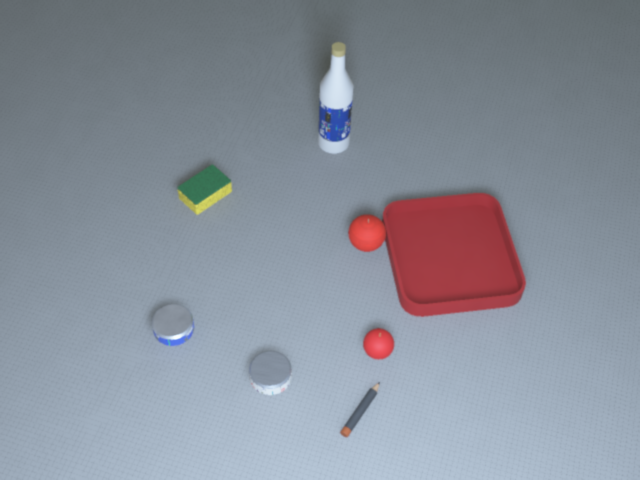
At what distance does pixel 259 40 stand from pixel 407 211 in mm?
682

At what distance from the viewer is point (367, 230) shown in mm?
2001

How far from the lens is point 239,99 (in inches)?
91.86

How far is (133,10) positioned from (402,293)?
1160mm

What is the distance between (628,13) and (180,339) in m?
1.569

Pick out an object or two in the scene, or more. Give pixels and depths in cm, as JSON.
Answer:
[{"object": "bottle", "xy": [335, 104], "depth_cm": 210.1}]

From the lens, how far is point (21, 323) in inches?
75.78

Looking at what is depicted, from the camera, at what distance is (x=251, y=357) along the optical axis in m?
1.890

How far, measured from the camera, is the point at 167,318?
1.900 meters

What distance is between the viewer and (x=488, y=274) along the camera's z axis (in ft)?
6.645

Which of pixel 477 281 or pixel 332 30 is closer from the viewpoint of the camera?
pixel 477 281

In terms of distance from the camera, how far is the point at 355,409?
1.811 meters

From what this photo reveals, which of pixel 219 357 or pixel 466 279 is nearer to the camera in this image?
pixel 219 357

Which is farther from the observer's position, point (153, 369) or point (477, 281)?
point (477, 281)

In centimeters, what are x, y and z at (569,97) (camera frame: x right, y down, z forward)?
(63.7, -36.4, 236.7)

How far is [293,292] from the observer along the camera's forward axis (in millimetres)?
1988

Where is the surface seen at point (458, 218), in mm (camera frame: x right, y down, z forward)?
(316, -49, 2117)

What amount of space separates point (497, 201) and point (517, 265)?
178mm
